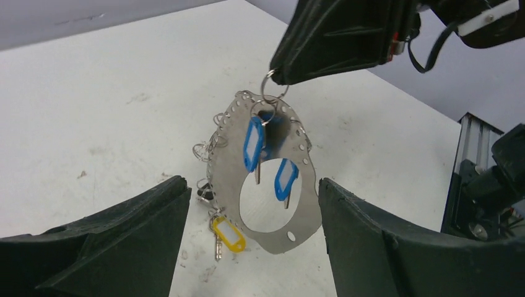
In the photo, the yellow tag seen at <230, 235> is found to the left of the gripper.
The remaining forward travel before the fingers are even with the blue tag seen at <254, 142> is 3.9 cm.
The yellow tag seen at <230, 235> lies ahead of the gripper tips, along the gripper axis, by 4.3 cm.
